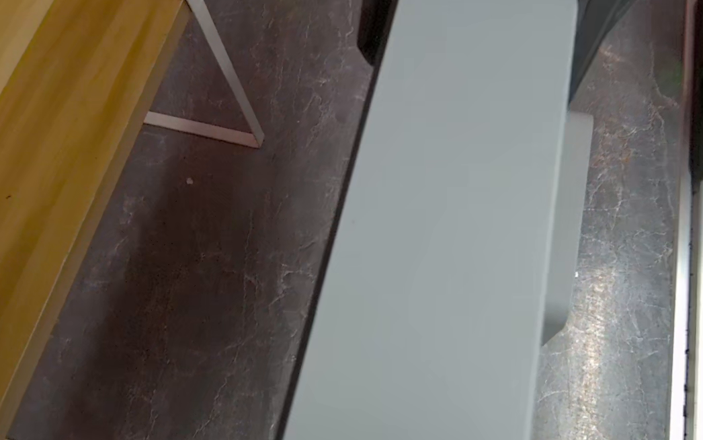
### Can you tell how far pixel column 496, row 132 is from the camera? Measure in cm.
Looks like 9.1 cm.

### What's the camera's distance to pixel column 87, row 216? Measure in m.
Depth: 0.238 m.

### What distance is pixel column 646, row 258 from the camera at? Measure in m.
Its depth is about 0.366 m.

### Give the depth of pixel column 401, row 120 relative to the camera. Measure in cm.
I'd say 9.4 cm.

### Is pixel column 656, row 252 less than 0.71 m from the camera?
yes

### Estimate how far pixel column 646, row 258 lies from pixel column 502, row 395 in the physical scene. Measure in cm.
36.8 cm or so.

